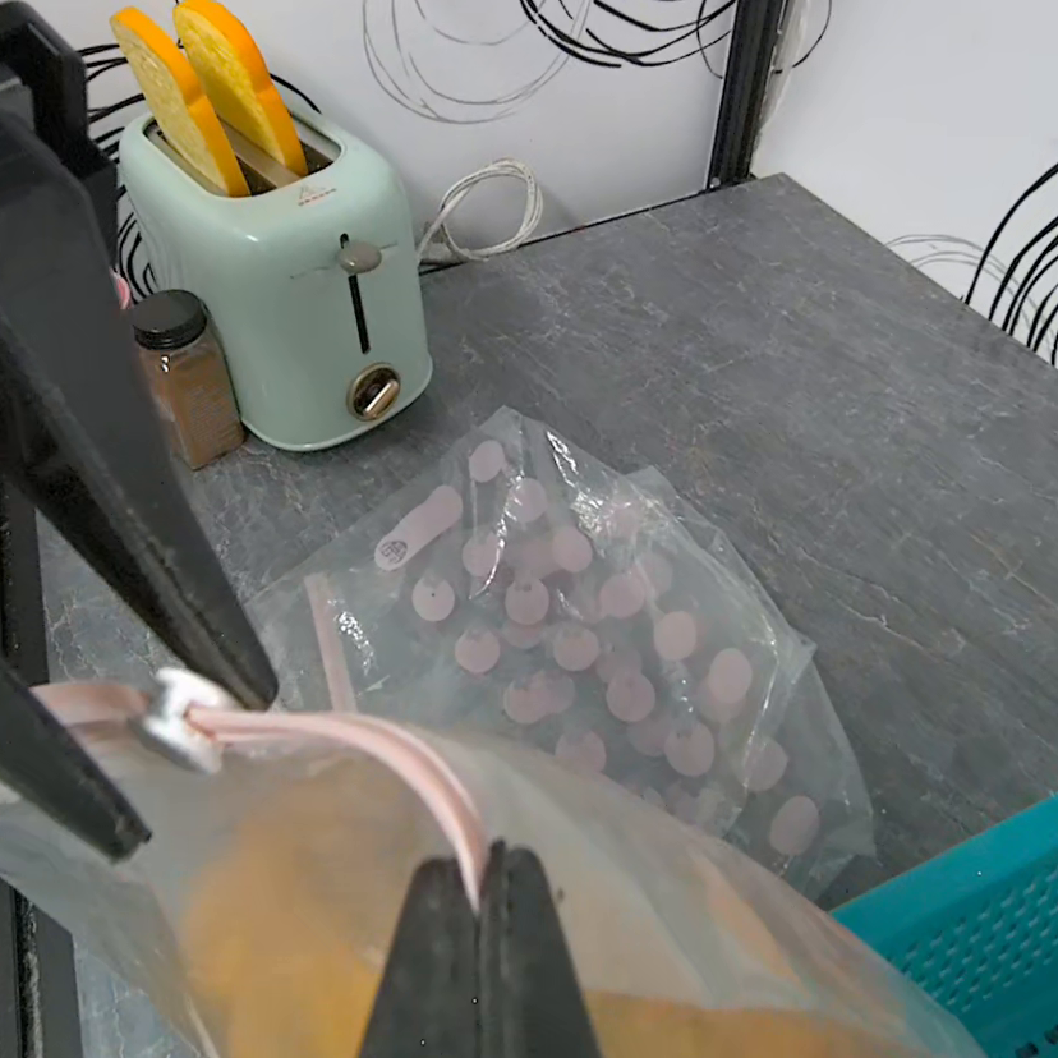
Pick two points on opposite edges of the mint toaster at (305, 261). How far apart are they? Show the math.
True span: about 13.5 cm
Endpoints: (195, 293), (412, 231)
Span in the image = sqrt((412 - 195)^2 + (293 - 231)^2) = 226 px
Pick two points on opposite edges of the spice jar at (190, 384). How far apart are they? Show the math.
True span: about 10.7 cm
Endpoints: (160, 291), (215, 458)
Span in the image = sqrt((215 - 160)^2 + (458 - 291)^2) = 176 px
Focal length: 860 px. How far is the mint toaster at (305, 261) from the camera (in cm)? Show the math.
Distance from the camera = focal length * true span / span in the image = 860 * 13.5 / 226 = 51.4 cm
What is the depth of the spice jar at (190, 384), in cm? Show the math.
Distance from the camera = focal length * true span / span in the image = 860 * 10.7 / 176 = 52.3 cm
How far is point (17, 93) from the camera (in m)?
0.14
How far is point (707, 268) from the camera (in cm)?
72.3
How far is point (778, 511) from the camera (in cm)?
53.9
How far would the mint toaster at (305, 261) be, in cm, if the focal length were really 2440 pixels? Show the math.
Distance from the camera = focal length * true span / span in the image = 2440 * 13.5 / 226 = 145.8 cm
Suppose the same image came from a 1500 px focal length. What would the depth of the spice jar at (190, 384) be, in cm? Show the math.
Distance from the camera = focal length * true span / span in the image = 1500 * 10.7 / 176 = 91.2 cm
